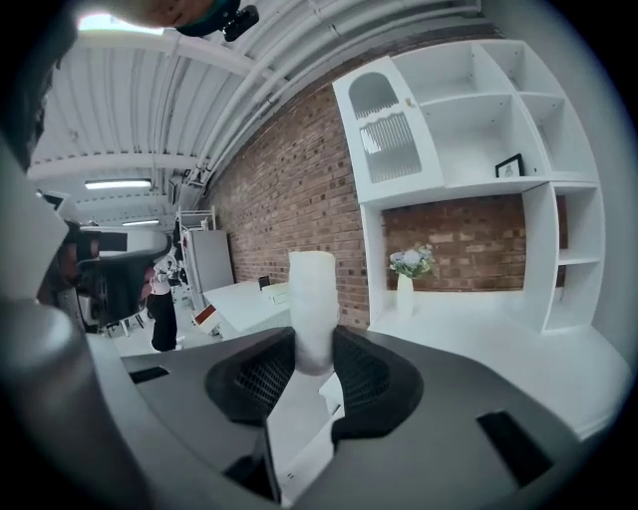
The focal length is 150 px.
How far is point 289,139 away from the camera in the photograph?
1.101 metres

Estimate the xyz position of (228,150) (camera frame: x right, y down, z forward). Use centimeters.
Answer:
(-110.9, -123.5, 150.8)

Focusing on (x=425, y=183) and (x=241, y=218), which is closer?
(x=425, y=183)

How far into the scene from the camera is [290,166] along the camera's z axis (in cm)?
113.0

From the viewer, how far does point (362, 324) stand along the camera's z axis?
3.041 feet

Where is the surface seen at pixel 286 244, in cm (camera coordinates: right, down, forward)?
(-27.1, -4.9, 127.5)

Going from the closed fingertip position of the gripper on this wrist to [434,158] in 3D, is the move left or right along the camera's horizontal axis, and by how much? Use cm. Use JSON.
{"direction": "right", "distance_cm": 35.9}

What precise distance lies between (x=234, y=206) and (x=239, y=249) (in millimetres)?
579

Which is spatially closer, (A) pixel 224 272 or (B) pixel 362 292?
(B) pixel 362 292

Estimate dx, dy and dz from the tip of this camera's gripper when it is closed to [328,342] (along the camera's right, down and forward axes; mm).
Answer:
(14, 14, -8)

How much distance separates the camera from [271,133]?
4.049 ft

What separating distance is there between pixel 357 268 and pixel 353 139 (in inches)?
26.95

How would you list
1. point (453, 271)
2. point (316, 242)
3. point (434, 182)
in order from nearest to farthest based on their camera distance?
1. point (434, 182)
2. point (453, 271)
3. point (316, 242)

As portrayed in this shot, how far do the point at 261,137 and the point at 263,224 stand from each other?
3.129 ft

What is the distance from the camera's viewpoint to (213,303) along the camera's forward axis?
3.489ft

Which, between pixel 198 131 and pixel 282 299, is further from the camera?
pixel 198 131

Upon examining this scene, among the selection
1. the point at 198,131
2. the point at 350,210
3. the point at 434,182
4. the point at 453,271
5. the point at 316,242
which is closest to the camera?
the point at 434,182

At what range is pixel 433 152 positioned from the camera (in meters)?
0.347

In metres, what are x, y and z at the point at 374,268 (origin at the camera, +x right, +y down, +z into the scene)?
(0.231, 0.075, 0.596)

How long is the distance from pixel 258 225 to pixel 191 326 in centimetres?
209.8

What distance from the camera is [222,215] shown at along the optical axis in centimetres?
212.8

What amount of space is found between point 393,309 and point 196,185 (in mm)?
3451

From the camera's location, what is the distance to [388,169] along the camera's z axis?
0.448m

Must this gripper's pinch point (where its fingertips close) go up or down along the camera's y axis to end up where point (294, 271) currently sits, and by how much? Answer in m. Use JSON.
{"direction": "up", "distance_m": 0.038}

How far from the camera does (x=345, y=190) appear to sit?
88.4 cm

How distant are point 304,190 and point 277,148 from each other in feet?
1.855

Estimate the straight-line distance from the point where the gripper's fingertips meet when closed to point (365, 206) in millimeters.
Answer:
532
